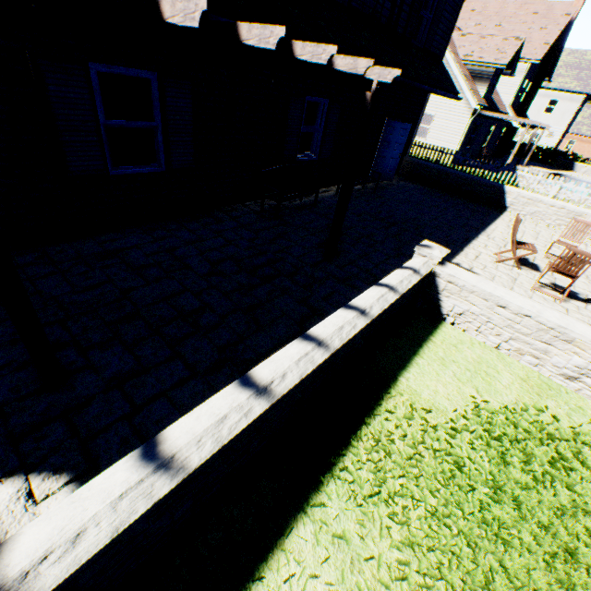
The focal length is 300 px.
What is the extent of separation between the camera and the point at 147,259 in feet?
16.4

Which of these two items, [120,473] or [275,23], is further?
[275,23]

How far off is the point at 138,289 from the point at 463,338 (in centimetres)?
513

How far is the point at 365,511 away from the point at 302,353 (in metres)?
1.48

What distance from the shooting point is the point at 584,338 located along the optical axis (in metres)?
3.92

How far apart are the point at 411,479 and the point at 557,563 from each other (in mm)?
1231

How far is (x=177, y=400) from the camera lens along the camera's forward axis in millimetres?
3061

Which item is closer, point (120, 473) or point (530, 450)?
point (120, 473)

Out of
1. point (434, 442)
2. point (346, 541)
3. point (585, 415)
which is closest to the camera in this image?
point (346, 541)

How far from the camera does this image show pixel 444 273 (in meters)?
4.81

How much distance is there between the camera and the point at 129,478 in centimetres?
171

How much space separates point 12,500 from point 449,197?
1439 cm

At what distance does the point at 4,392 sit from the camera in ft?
9.29

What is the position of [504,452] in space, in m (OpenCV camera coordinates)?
(2.27, 1.71, 3.21)

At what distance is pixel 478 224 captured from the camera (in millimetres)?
9844

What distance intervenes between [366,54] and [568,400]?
7957mm

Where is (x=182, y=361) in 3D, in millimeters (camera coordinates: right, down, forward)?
(-1325, 773, 3461)

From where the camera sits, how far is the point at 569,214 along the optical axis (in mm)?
10906

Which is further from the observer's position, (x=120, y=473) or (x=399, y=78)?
(x=399, y=78)

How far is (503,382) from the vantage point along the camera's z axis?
414 cm

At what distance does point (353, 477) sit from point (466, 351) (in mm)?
2860

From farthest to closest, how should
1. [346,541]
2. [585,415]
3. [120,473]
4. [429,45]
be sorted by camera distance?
[429,45] → [585,415] → [346,541] → [120,473]

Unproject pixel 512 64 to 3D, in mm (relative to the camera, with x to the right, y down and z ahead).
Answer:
(13729, -14666, 18734)
